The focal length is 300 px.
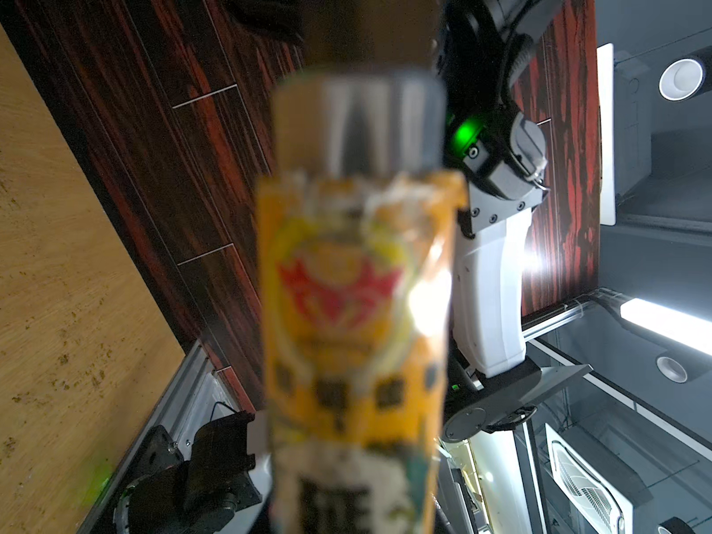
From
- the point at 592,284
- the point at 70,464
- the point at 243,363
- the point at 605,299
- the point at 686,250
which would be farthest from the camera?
the point at 686,250

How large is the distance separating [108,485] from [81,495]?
0.033 m

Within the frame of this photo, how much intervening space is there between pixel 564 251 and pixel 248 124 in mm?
734

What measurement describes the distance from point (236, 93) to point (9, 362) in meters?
0.445

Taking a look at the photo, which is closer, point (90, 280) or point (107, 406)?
point (107, 406)

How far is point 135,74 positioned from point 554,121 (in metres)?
0.772

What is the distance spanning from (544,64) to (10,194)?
0.843m

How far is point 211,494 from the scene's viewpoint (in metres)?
0.277

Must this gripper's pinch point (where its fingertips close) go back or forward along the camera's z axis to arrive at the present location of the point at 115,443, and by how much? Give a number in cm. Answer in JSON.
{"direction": "forward", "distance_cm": 23.3}

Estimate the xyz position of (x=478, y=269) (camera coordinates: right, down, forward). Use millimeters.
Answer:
(99, 2, 248)

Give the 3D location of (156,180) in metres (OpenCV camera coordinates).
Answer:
(-0.343, -0.139, 0.501)

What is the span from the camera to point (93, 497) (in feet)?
0.930

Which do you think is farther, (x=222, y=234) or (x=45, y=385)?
(x=222, y=234)

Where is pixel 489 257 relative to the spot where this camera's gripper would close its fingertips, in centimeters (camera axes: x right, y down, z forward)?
(11.0, -5.9, 15.0)

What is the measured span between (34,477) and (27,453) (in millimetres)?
20

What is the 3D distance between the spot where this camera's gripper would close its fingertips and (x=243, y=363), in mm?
597

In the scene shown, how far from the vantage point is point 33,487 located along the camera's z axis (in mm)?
238

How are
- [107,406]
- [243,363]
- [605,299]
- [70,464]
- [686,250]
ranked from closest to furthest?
[70,464], [107,406], [243,363], [605,299], [686,250]

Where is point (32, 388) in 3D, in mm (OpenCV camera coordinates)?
(-301, 106, 263)

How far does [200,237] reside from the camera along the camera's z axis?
0.541 m

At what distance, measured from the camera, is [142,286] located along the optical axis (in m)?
0.477

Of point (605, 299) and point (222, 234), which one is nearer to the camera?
point (222, 234)

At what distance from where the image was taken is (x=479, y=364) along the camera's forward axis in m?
0.293

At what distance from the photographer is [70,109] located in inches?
17.53

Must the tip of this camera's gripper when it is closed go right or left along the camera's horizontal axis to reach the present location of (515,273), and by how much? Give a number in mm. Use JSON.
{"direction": "right", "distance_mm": 138}

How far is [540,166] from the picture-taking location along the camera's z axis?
0.207m

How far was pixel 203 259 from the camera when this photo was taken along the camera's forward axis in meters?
0.552
